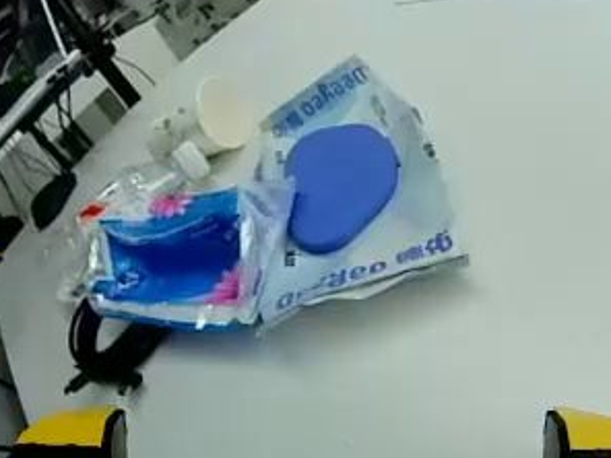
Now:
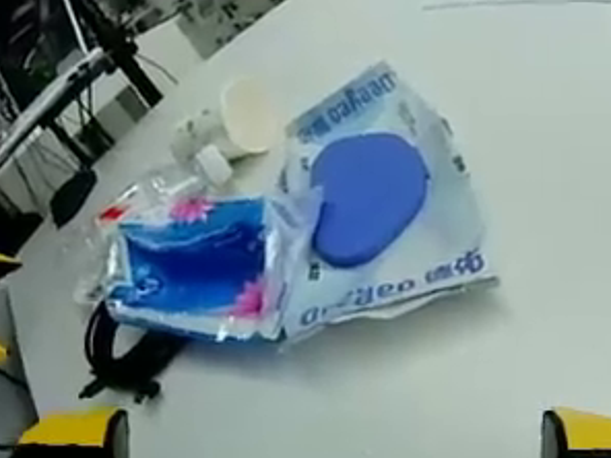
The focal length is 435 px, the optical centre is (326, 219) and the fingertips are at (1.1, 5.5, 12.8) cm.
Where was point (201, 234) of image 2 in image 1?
[178, 226]
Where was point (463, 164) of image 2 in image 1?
[433, 150]
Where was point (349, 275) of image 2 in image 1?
[323, 261]
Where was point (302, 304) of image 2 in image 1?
[278, 289]
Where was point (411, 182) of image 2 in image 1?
[383, 171]
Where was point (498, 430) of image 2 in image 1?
[480, 410]
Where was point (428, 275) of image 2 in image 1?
[399, 256]
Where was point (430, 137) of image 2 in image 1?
[401, 126]
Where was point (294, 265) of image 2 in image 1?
[270, 253]
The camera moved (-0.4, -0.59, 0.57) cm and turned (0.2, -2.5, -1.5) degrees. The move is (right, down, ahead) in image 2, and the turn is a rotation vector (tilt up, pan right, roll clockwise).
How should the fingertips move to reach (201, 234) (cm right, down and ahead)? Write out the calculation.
In image 1: (178, 226)
Lens distortion: too large to triangulate
Depth by eye ≈ 24.0 cm
Right of the camera ≈ -7.1 cm
Down from the camera ≈ 0.8 cm
Offset = (right, down, depth) - fingertips = (-7.1, 0.8, 24.0) - (1.1, 5.5, 12.8) = (-8.2, -4.7, 11.2) cm
If I closed now, would that point be between the fingertips? no
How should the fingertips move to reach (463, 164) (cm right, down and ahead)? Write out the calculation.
In image 1: (433, 150)
Lens distortion: small
With the camera's turn undone = (433, 150) rotated by (-0.2, 2.5, 1.5) degrees = (455, 154)
Parallax in y = 154 - 164 = -10 px
Pixels from centre = 154 - 219 = -65 px
Depth = (focal length * move down - pixels from centre * move ahead) / parallax = (435 * (-0.59) - (-65) * 0.57) / (-10) = (-256.65 - (-37.05)) / (-10) = -219.6 / (-10) = 22.0 cm
Right of the camera ≈ 7.2 cm
Down from the camera ≈ -2.9 cm
Offset = (right, down, depth) - fingertips = (7.2, -2.9, 22.0) - (1.1, 5.5, 12.8) = (6.1, -8.4, 9.2) cm
If I closed now, would that point be between the fingertips? no
